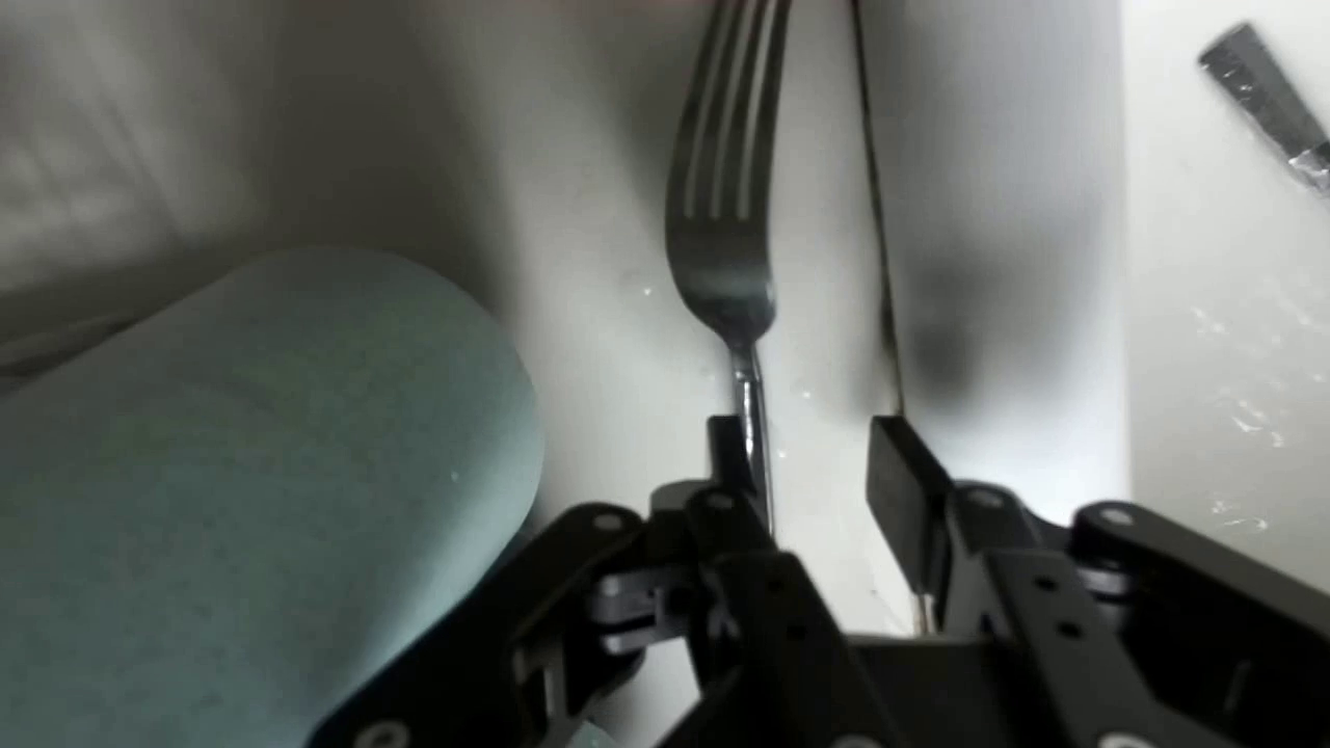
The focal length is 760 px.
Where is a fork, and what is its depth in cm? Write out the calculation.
Pixel: (725, 255)
Edge pixels: (668, 262), (770, 265)
Size in pixels = √((770 - 668)² + (265 - 262)²) = 102 px
Physical size ≈ 2.3 cm
Distance from the camera = focal length · physical size / size in pixels = 760 · 2.3 / 102 = 17.1 cm
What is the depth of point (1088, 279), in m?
0.15
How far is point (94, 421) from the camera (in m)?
0.10
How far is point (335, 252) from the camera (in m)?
0.17
